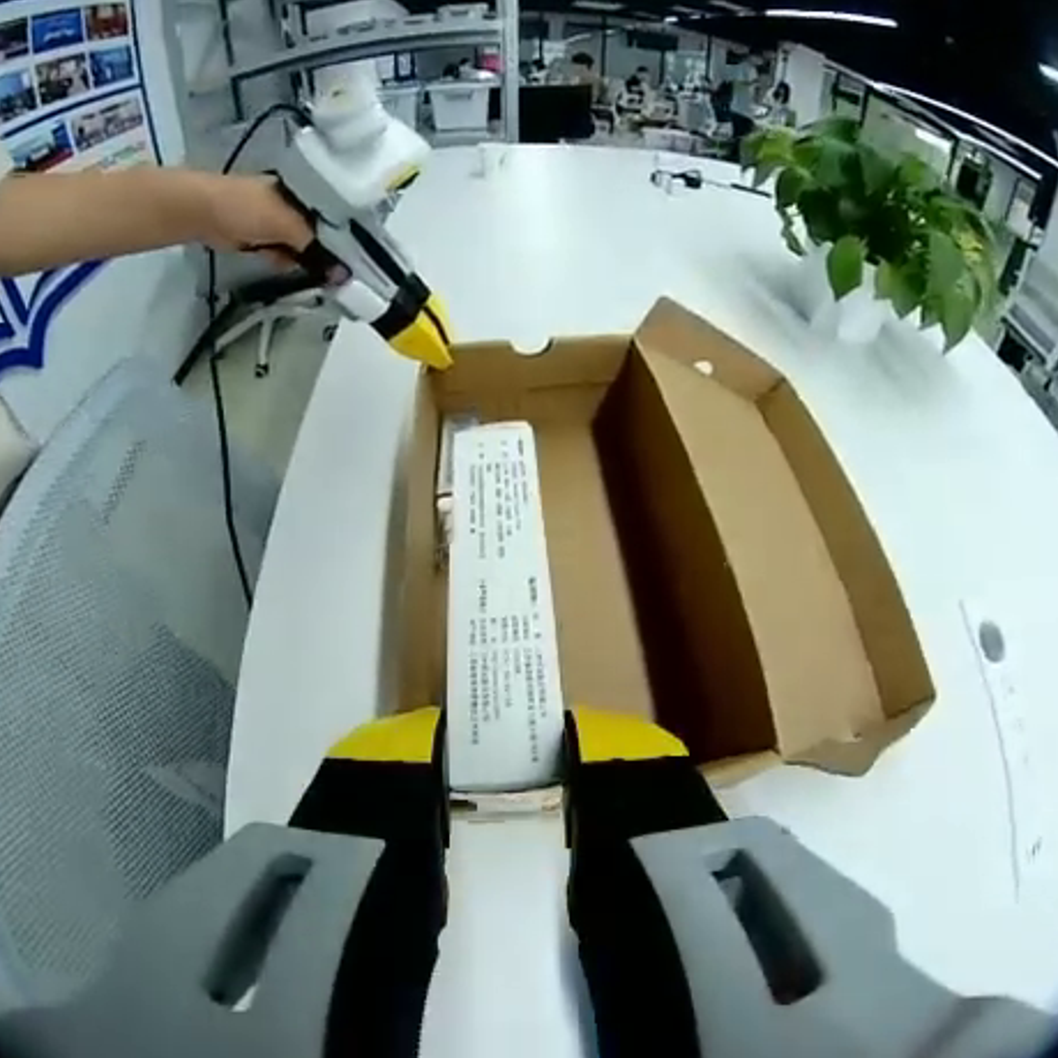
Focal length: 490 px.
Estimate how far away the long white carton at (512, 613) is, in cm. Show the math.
True size ≈ 2.7 cm
Edge pixels: (448, 613), (554, 613)
Size in the image = 554 − 448 = 106 px
Depth = focal length × true size / size in the image = 490 × 2.7 / 106 = 12.5 cm
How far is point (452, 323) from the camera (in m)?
0.52
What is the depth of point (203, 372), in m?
1.81
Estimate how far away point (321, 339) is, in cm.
189.1
